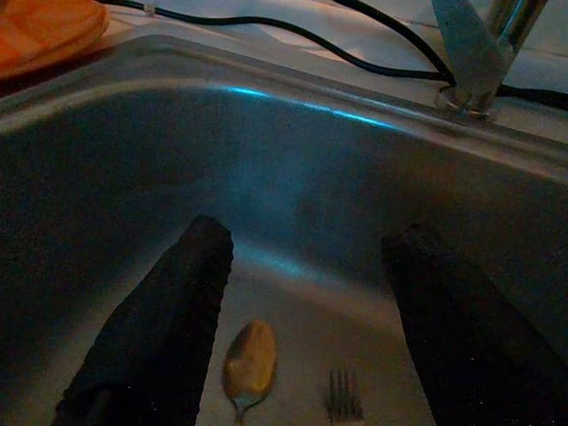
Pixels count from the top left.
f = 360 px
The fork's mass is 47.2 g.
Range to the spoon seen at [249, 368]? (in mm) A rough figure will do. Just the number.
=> 274
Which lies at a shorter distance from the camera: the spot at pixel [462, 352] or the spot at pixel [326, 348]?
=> spot at pixel [462, 352]
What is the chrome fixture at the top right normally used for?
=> It is a tap, used to run water.
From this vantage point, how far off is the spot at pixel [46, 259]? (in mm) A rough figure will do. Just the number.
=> 236
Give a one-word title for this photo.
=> Sink
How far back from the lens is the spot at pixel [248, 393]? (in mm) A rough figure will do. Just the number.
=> 265
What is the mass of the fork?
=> 47.2 g
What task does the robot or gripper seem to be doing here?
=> Picking up cutlery
